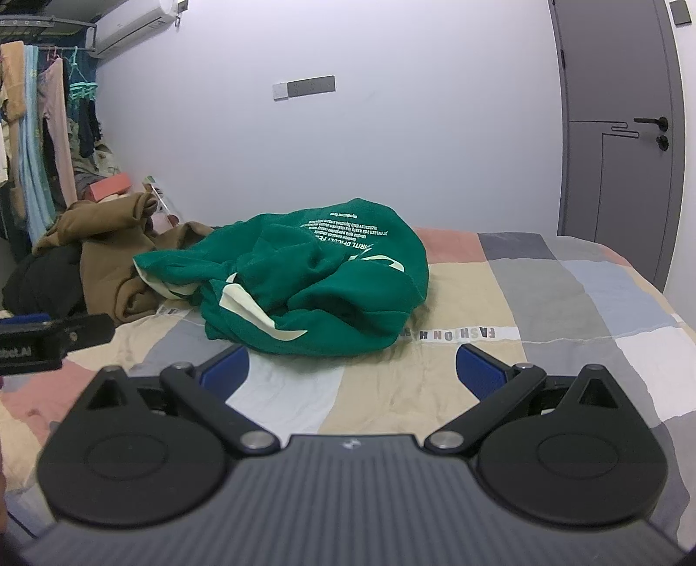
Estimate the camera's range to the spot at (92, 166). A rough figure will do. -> Approx. 1.6 m
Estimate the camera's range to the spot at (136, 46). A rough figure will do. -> Approx. 1.5 m
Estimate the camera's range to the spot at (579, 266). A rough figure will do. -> Approx. 0.6 m
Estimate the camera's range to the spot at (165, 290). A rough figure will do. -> Approx. 0.6 m
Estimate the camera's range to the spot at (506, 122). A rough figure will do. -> Approx. 1.5 m
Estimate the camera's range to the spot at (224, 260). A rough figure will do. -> Approx. 0.6 m
